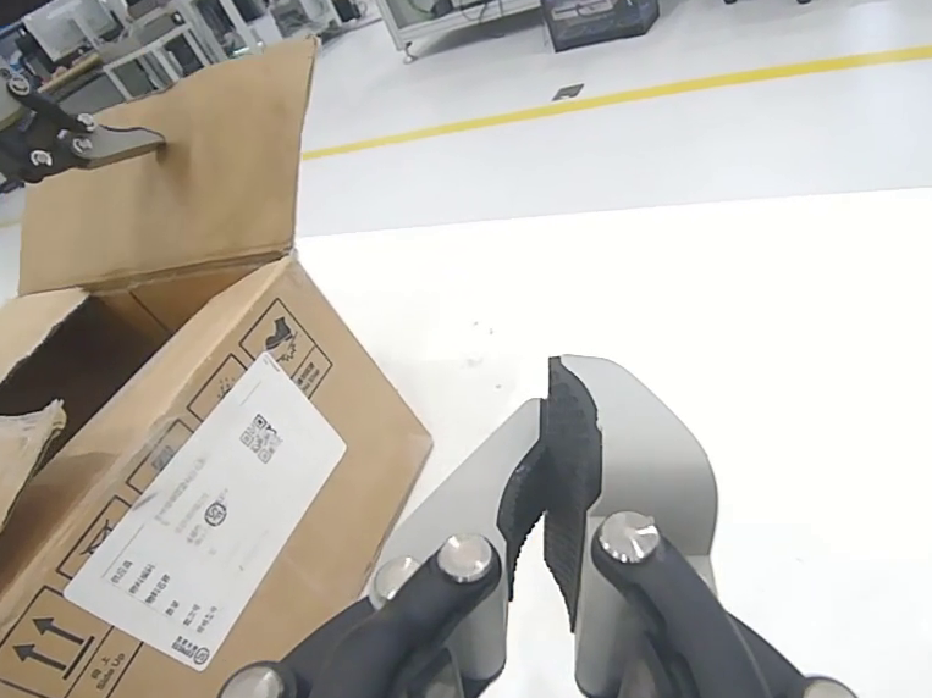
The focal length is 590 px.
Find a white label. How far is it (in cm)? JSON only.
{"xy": [203, 502], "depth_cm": 24.4}
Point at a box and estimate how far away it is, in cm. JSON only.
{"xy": [198, 415], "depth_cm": 24.4}
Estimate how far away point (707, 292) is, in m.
0.41
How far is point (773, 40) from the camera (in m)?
2.12
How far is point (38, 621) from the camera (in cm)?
18.9
